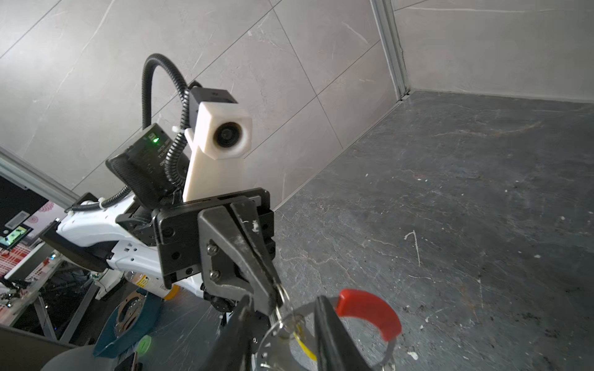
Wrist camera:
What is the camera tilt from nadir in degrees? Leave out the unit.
56
